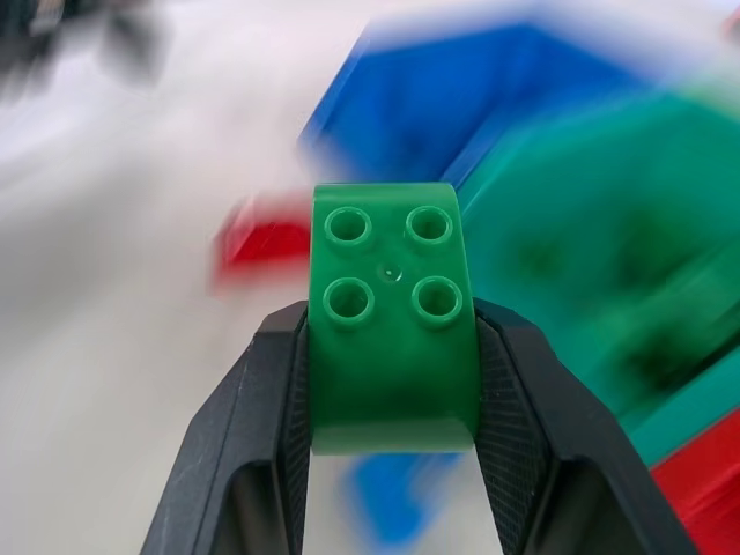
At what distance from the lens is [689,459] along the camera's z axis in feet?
0.420

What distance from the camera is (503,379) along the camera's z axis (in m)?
0.069

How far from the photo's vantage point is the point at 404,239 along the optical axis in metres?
0.092

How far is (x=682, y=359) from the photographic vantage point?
182mm

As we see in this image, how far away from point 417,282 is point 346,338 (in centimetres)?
1.7

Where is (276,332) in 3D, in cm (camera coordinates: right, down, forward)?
(-1.5, 0.9, 7.8)

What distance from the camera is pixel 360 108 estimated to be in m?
0.264

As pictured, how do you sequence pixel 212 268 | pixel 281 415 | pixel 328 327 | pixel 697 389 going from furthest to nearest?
pixel 212 268
pixel 697 389
pixel 328 327
pixel 281 415

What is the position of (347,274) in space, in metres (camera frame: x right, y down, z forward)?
(-0.003, -0.001, 0.089)

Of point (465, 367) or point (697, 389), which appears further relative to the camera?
point (697, 389)

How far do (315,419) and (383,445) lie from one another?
14 millimetres

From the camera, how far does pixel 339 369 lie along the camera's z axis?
0.267ft

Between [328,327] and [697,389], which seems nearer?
[328,327]

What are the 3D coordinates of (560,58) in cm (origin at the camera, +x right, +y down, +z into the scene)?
(13.1, -14.6, 30.1)

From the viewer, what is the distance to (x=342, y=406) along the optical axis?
8.0 cm

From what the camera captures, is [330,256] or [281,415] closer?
[281,415]

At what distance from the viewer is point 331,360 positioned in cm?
8.2

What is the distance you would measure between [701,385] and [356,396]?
0.110 metres

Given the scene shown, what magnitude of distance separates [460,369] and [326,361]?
24 millimetres

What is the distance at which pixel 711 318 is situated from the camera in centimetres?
19.2

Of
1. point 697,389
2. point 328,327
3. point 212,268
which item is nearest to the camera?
point 328,327

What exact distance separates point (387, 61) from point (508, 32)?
0.098 m

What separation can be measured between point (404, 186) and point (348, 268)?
24mm
